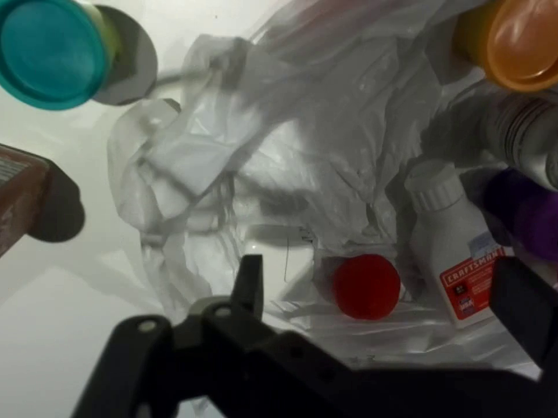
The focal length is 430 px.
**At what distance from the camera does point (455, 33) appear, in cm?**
22.5 cm.

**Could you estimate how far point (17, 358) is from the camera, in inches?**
13.5 in.

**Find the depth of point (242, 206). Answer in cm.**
27.5 cm.

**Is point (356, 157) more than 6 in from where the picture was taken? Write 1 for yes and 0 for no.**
1

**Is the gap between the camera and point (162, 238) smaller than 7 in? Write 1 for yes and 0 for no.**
0

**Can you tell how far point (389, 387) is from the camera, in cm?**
8.2 cm.

